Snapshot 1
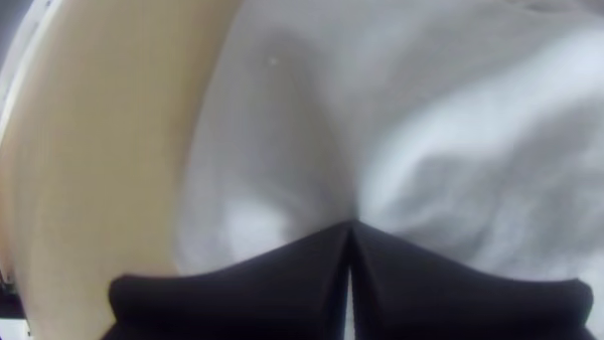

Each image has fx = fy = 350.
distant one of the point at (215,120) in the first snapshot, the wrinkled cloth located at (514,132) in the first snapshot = point at (215,120) in the first snapshot
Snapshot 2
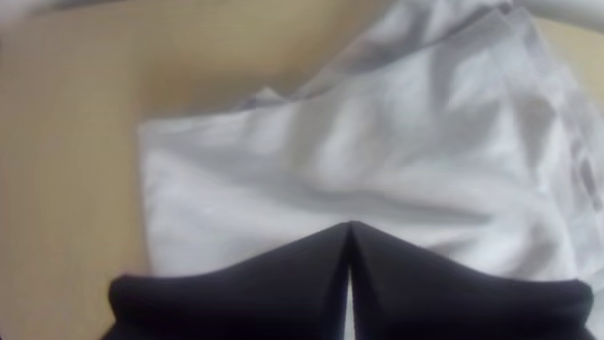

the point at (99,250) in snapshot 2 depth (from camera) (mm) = 246
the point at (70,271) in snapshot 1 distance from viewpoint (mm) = 259
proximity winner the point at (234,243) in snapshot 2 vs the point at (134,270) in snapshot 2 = point at (234,243) in snapshot 2
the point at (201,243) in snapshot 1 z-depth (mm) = 184
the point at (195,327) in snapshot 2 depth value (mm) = 43
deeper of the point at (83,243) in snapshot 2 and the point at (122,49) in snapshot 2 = point at (122,49) in snapshot 2
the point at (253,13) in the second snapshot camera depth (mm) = 301
